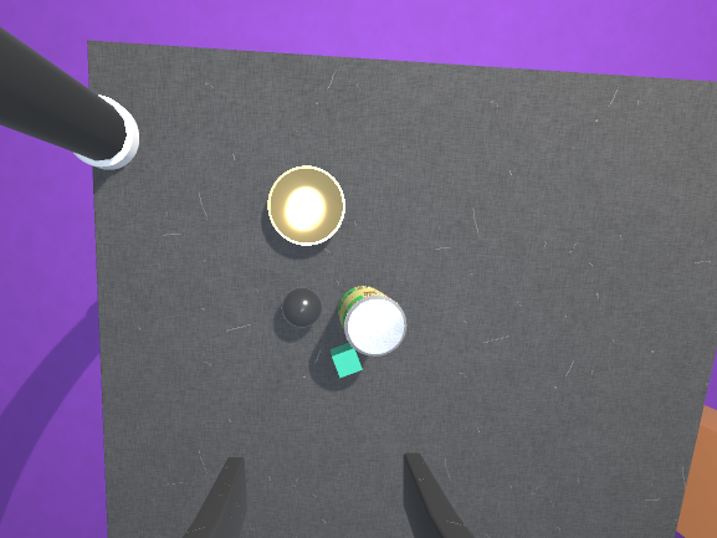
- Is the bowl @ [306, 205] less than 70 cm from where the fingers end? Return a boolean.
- True
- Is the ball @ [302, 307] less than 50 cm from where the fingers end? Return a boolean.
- True
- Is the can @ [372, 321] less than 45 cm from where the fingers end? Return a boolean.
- True
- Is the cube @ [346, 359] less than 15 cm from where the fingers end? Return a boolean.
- False
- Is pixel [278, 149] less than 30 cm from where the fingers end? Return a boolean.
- False
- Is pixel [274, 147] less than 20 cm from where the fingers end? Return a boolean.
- False
